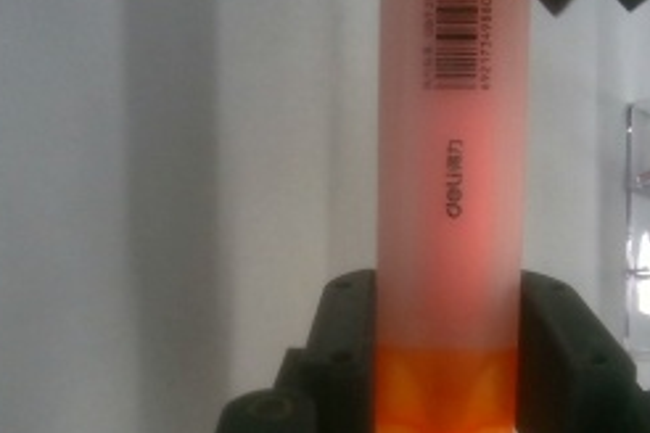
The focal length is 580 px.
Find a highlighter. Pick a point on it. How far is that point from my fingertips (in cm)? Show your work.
Where the fingertips would meet: at (438, 310), depth: about 11.2 cm
Highlighter: at (453, 48), depth: about 7.6 cm
Ahead = object depth - fingertip depth = 7.6 - 11.2 = -3.6 cm
Right of the fingertips: about -0.1 cm
Down from the fingertips: about -3.7 cm
Total distance = sqrt(ahead^2 + right^2 + down^2) = sqrt((-3.6)^2 + (-0.1)^2 + (-3.7)^2) = 5.2 cm
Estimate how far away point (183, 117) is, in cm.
13.7
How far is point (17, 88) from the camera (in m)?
0.114
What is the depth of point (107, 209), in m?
0.126
